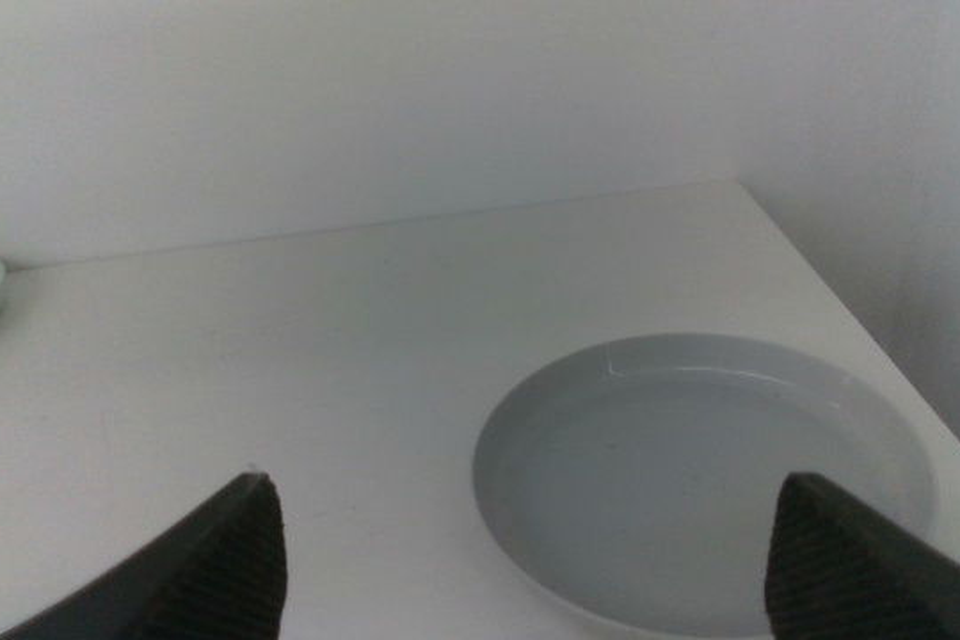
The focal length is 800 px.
To be in line with the grey bowl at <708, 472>, the fingertips should slide 94 mm to the right.
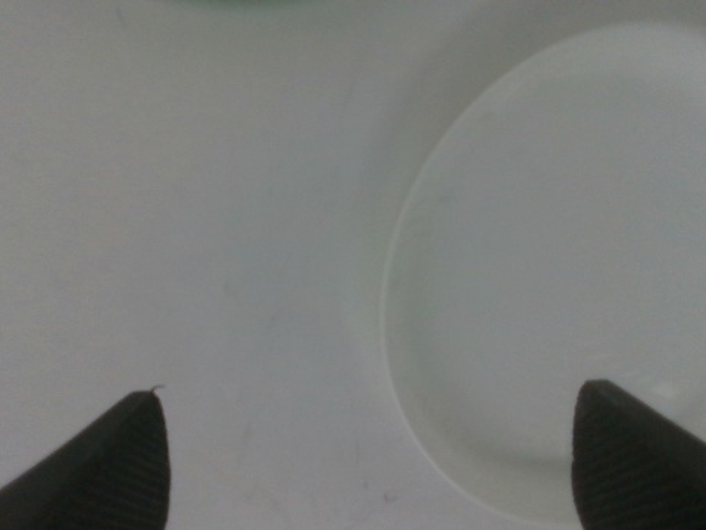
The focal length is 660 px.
To be in line with the white bowl at <614, 280>, the fingertips should slide 98 mm to the right.
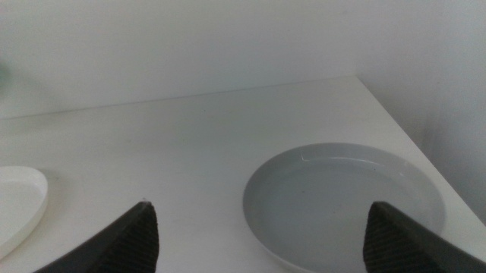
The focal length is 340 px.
To be in line with the grey bowl at <345, 201>, the fingertips should slide 101 mm to the right.
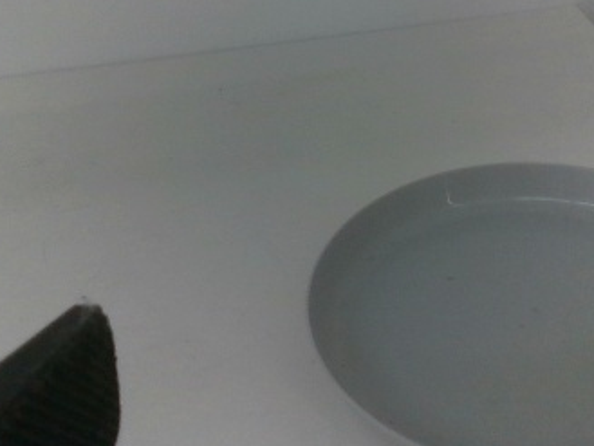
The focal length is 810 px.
To be in line with the grey bowl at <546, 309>, the fingertips should slide 93 mm to the right.
